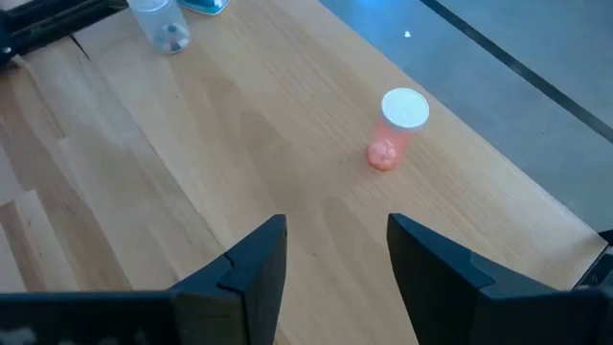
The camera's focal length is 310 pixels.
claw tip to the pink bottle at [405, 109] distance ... 0.090m.
